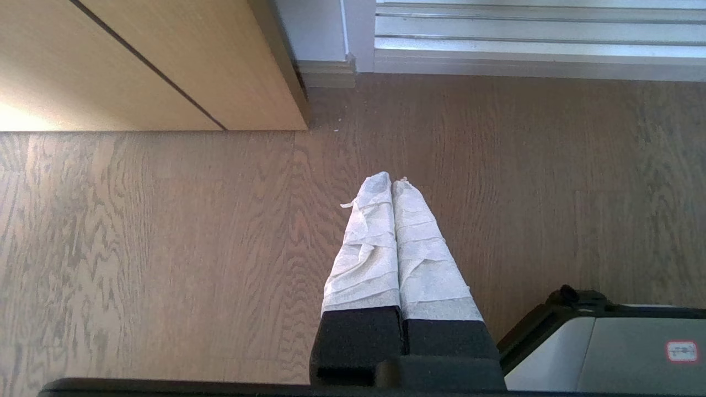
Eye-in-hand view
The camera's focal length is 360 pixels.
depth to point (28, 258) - 667 millimeters.
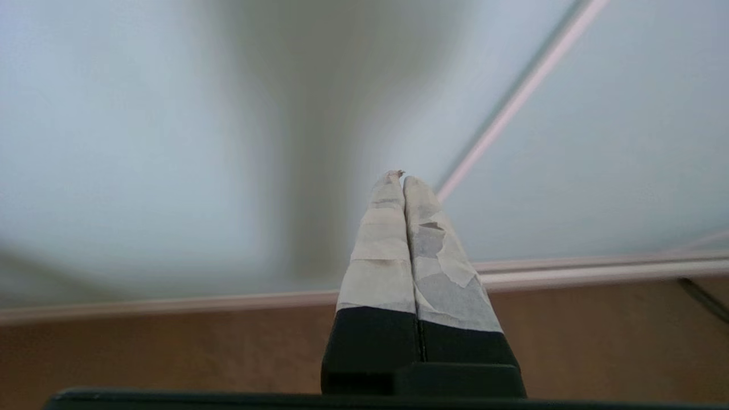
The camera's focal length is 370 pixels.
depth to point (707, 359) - 934 millimeters.
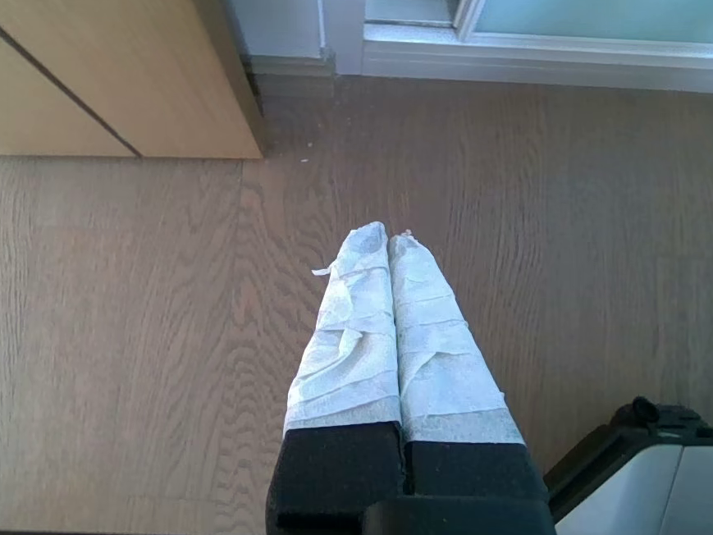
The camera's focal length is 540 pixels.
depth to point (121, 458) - 625 millimeters.
